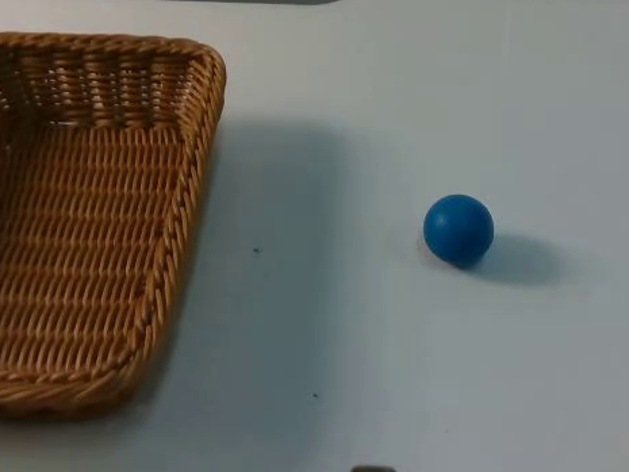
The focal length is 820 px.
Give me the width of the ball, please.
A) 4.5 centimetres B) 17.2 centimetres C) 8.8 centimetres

A

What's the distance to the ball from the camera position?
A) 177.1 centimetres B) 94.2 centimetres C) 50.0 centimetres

C

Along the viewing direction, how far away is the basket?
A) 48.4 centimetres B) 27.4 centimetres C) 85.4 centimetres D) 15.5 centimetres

A

